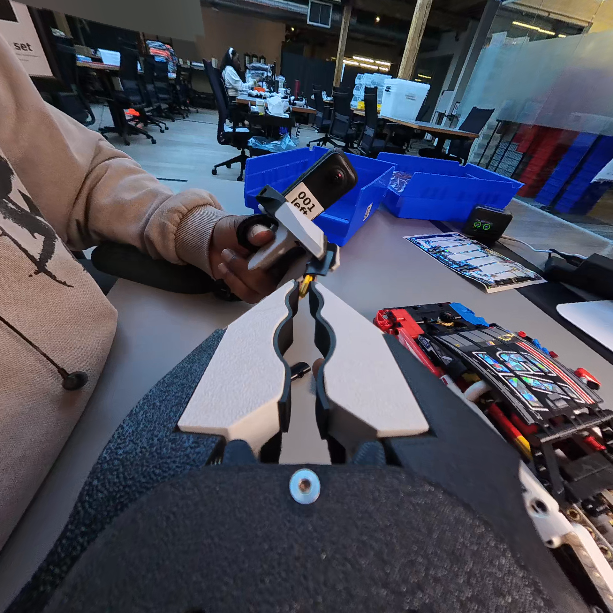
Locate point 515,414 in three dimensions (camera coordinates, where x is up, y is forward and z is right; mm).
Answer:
(-70, 166, 135)

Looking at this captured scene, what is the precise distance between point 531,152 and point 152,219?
5.536m

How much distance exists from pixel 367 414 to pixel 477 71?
22.401 ft

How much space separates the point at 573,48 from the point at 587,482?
5.554 metres

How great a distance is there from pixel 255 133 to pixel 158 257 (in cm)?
273.7

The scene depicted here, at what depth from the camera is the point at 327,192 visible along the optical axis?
0.281 meters

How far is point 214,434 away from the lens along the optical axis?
0.063 meters

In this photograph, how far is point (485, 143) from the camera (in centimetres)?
462.6

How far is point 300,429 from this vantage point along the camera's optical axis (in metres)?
0.202

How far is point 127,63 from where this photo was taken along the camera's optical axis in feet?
10.652

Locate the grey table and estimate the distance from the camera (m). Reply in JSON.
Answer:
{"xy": [159, 335], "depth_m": 0.256}

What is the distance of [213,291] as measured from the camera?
32.0 centimetres

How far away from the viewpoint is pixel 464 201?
23.60 inches

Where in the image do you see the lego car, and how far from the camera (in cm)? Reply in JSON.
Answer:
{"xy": [504, 374], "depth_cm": 17.6}

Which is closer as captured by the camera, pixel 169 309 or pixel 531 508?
pixel 531 508

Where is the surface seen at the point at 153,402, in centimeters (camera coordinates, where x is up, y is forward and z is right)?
(-2.6, 6.9, -4.1)

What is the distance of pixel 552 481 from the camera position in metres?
0.142

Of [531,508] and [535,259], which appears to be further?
[535,259]

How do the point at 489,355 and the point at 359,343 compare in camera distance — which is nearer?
the point at 359,343
